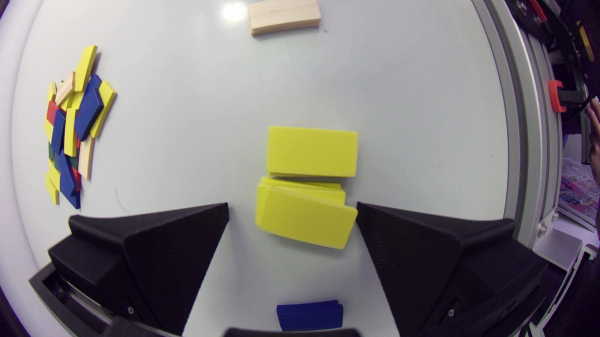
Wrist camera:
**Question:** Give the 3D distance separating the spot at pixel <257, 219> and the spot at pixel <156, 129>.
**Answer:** 0.085 m

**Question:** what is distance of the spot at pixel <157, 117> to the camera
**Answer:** 0.115 m

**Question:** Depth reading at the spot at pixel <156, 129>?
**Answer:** 0.115 m

